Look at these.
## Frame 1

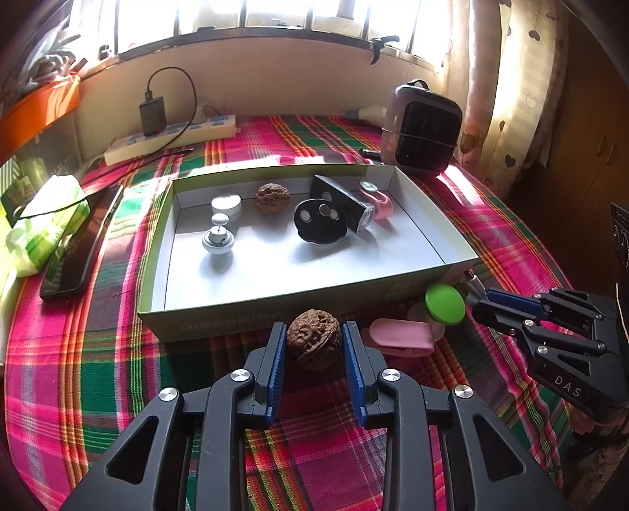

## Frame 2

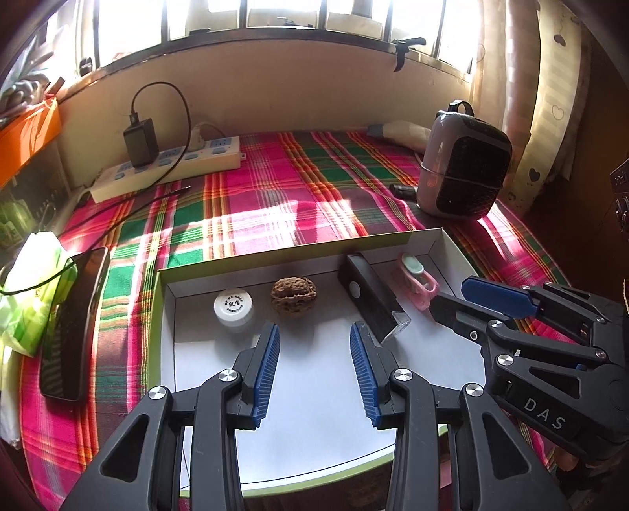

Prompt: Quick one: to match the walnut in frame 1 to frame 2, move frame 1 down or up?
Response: Down

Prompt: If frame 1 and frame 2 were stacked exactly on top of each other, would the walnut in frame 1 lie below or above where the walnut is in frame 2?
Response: Above

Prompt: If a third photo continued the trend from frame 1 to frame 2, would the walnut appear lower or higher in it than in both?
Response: Lower

